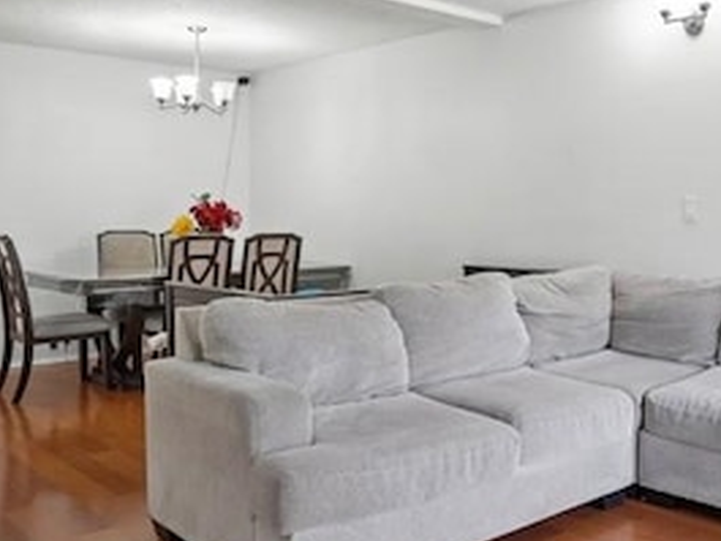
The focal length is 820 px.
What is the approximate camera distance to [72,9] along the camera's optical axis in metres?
5.52

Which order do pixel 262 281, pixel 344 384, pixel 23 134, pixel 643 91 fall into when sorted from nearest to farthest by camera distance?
pixel 344 384 → pixel 643 91 → pixel 262 281 → pixel 23 134

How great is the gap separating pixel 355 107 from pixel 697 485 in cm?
434

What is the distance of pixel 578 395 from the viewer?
305 cm

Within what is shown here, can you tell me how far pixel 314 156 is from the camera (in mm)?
7008

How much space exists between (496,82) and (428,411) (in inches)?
117

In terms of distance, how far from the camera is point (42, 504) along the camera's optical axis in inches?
145

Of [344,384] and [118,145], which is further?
[118,145]

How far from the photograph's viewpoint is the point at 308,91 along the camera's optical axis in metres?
7.02

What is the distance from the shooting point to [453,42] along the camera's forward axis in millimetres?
5571

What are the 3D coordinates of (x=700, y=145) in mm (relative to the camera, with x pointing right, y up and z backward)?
(1775, 657, -3999)

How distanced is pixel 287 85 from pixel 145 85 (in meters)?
1.12

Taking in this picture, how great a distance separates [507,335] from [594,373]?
0.42 metres

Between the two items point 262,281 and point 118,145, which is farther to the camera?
point 118,145

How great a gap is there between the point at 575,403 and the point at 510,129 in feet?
8.48

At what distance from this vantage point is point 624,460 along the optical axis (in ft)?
10.3

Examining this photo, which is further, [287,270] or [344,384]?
[287,270]

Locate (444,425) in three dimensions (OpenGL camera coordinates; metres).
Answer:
(0.29, -0.51, -2.71)

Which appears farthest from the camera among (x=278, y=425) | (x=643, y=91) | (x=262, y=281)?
(x=262, y=281)

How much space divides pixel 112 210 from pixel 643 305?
479 centimetres

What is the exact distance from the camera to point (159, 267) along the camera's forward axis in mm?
6789

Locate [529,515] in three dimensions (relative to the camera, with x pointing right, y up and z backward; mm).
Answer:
(602, -867, -2856)

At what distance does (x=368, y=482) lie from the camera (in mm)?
2449
